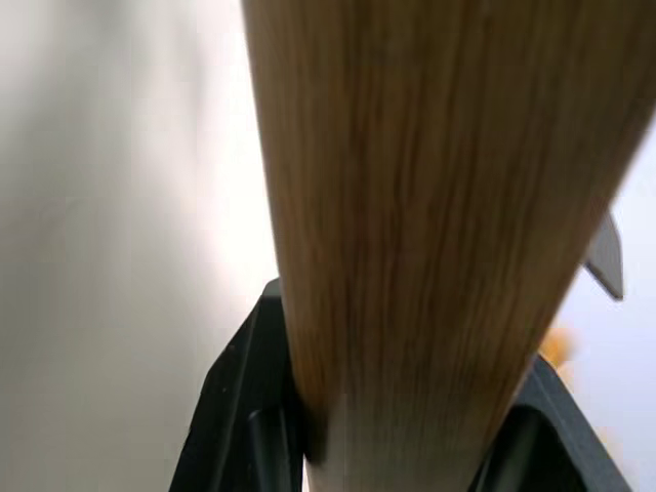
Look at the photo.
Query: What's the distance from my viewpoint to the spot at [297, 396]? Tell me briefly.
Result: The distance between the lens and the spot at [297, 396] is 61 mm.
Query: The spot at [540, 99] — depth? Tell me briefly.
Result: Seen from the camera, the spot at [540, 99] lies at a depth of 37 mm.
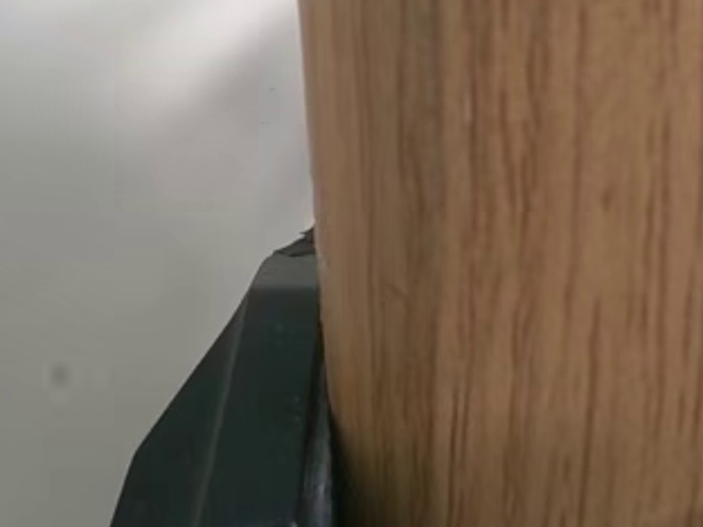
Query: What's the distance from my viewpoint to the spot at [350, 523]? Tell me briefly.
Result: The distance between the lens and the spot at [350, 523] is 70 mm.
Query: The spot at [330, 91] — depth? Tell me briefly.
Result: Seen from the camera, the spot at [330, 91] lies at a depth of 60 mm.
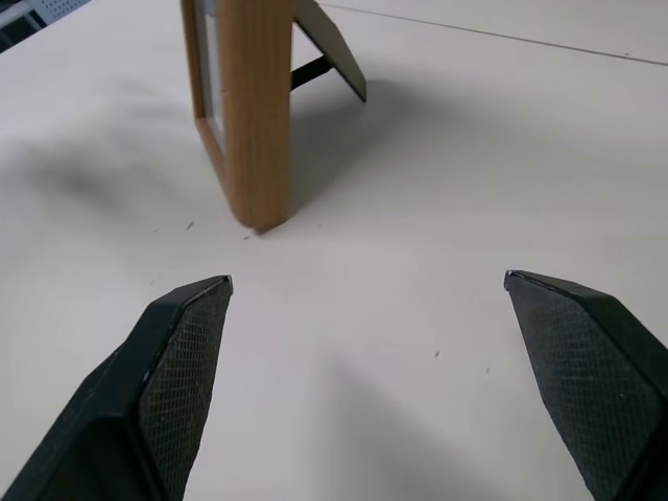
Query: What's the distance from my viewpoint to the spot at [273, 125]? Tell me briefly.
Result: The distance between the lens and the spot at [273, 125] is 176 mm.
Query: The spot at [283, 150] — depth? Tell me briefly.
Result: Seen from the camera, the spot at [283, 150] lies at a depth of 184 mm.
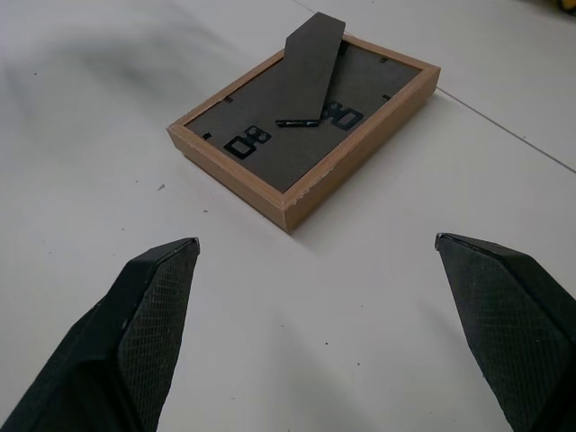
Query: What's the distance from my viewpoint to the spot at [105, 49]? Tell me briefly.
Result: The distance between the lens and the spot at [105, 49] is 362 mm.
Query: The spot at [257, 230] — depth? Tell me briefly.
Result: Seen from the camera, the spot at [257, 230] lies at a depth of 219 mm.
